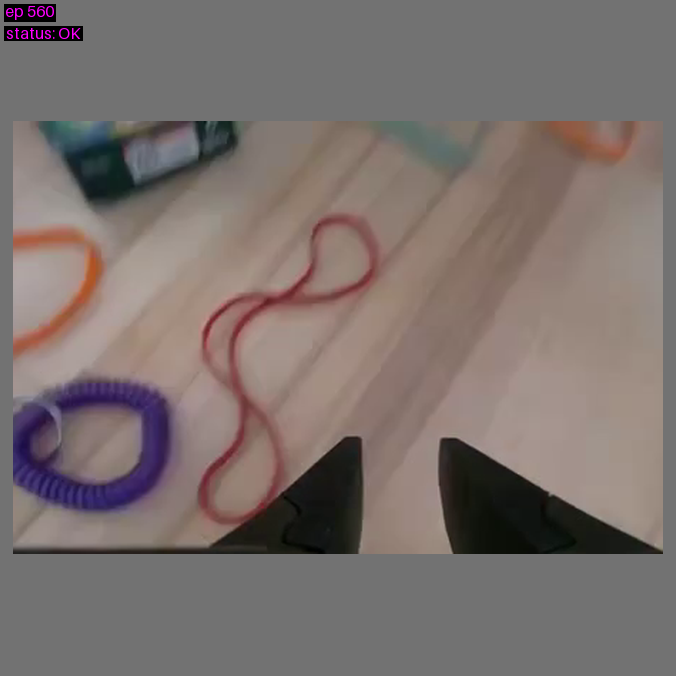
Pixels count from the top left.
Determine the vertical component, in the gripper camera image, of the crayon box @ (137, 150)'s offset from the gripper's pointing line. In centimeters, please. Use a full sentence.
In the wrist view, the vertical jog that puts the tool tip in line with the crayon box @ (137, 150) is 8.0 cm up.
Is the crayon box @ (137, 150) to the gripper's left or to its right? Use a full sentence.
To grasp the crayon box @ (137, 150), the jaws have to slide left.
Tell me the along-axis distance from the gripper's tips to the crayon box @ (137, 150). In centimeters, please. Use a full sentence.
Measured along the approach axis, the fingertips are short of the crayon box @ (137, 150) by 10.5 cm.
